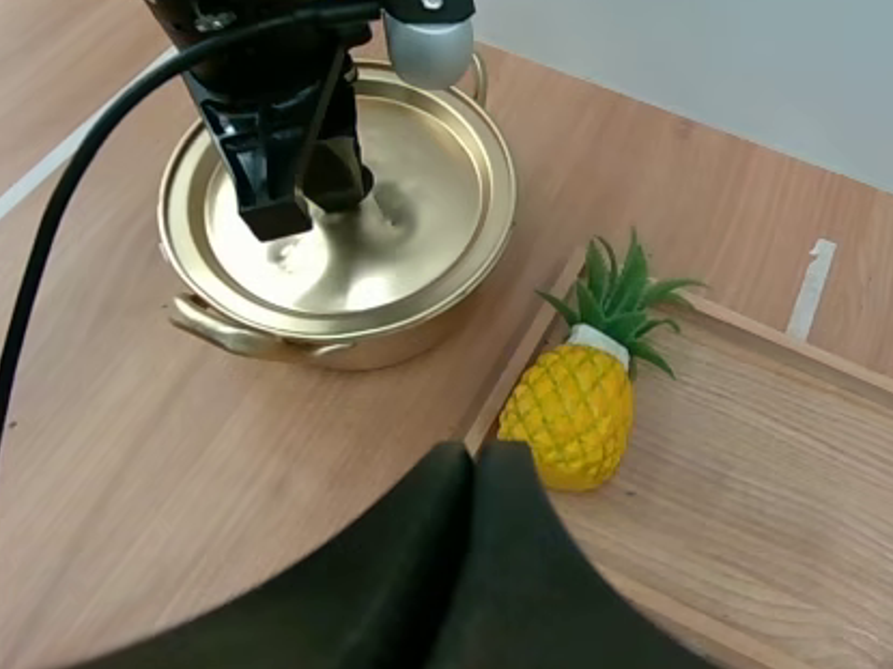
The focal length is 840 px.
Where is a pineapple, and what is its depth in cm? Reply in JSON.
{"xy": [571, 409], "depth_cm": 35.9}
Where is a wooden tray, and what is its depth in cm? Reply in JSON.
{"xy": [818, 521], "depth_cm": 39.6}
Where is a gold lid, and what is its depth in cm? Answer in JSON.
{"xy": [392, 263], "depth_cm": 39.1}
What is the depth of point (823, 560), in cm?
38.6
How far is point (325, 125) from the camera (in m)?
0.335
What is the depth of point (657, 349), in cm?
44.4
